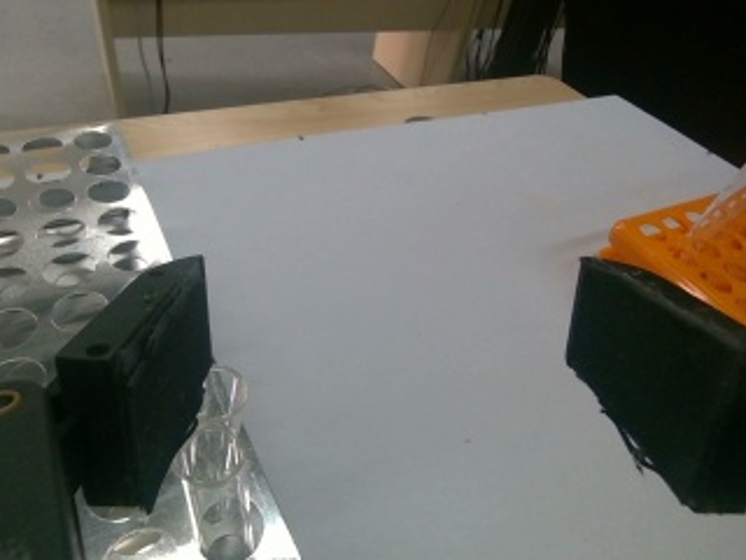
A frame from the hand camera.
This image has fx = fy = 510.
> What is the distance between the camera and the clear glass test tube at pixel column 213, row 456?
about 0.151 m
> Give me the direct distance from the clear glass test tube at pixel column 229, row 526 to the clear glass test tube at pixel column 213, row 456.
about 0.021 m
